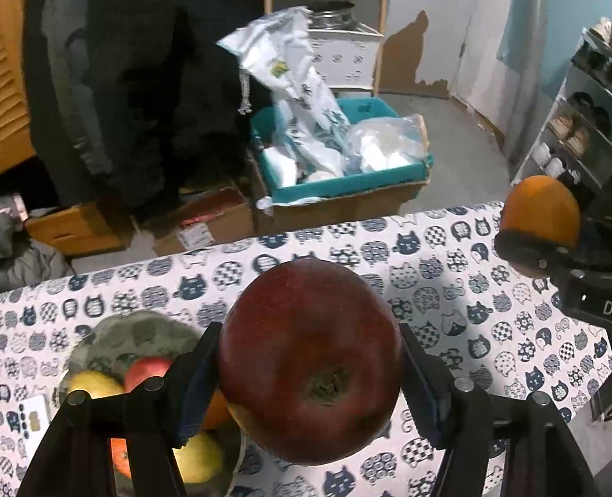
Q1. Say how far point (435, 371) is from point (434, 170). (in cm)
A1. 123.6 cm

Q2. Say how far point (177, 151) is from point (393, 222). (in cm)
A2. 46.9 cm

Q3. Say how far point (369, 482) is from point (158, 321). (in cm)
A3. 31.1 cm

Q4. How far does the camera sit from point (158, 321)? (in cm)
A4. 32.0 cm

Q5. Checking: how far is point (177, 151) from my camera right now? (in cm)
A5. 55.8 cm

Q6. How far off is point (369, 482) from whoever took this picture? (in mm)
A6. 221 mm

